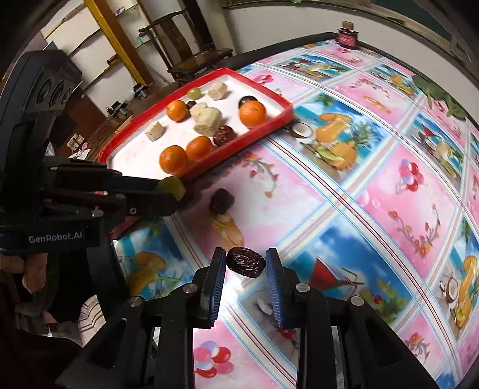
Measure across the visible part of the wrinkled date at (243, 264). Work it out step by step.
True span ≈ 1.9 cm
Endpoints: (239, 274), (250, 249)
Span in the image = √((250 − 239)² + (274 − 249)²) = 27 px
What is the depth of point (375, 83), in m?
0.231
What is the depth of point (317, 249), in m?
0.156
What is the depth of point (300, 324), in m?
0.066
